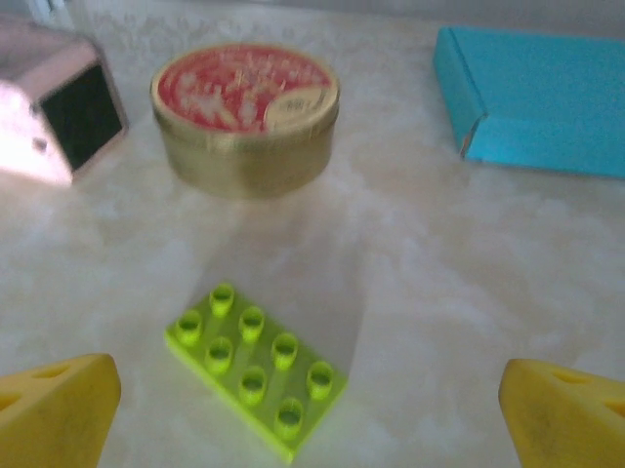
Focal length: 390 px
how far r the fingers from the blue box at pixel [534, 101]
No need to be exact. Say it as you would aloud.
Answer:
Twenty-two centimetres
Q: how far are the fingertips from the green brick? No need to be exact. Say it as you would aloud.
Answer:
Four centimetres
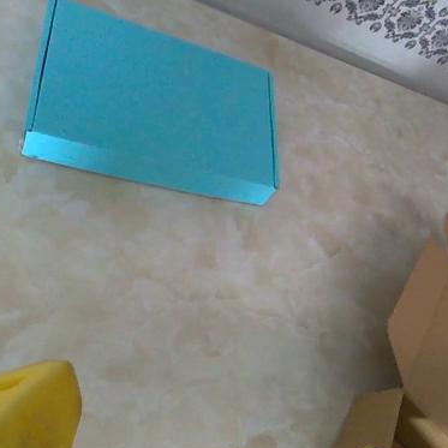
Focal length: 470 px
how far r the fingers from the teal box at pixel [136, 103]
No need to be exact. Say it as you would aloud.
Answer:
Thirty-one centimetres
